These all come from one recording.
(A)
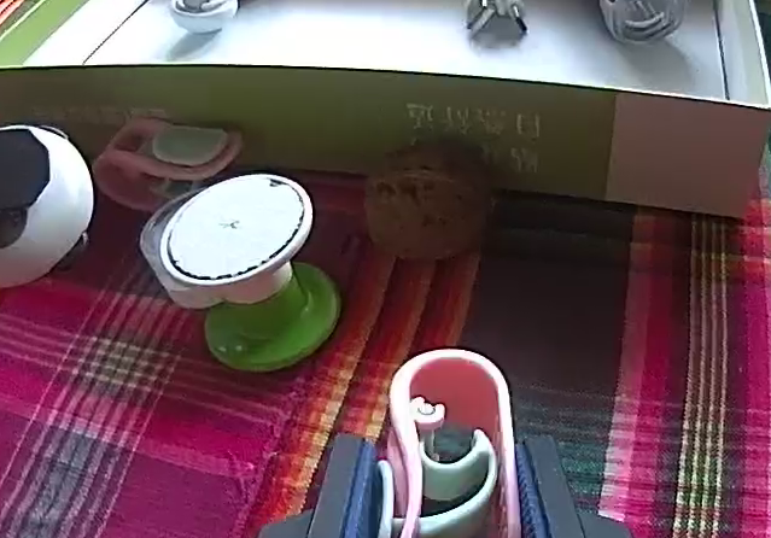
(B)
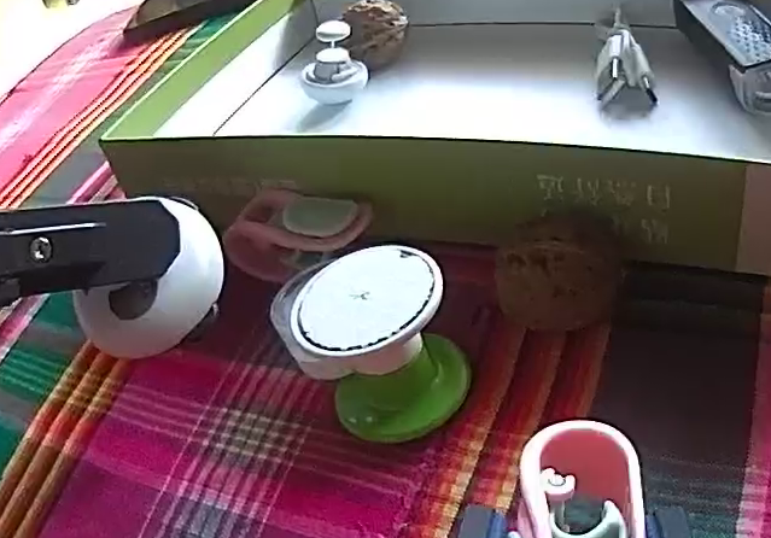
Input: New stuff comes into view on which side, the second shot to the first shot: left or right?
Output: right
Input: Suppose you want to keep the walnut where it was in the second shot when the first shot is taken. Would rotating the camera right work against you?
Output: yes
